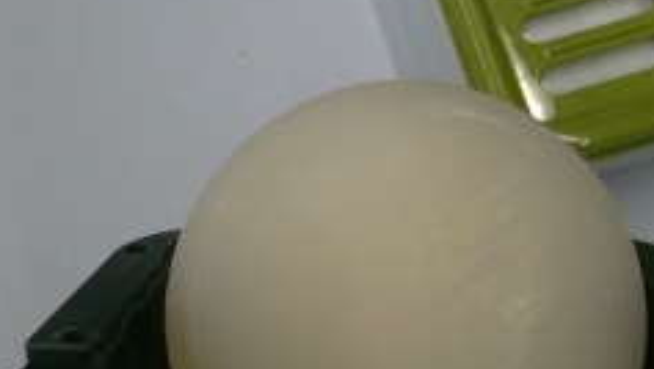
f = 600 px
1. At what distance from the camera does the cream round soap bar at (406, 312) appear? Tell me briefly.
Estimated at 2.7 in.
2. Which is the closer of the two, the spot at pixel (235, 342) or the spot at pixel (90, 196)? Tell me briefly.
the spot at pixel (235, 342)
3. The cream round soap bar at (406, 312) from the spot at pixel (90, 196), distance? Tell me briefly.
Somewhere around 5.8 in.
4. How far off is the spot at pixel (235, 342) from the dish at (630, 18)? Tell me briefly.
Close to 6.4 in.
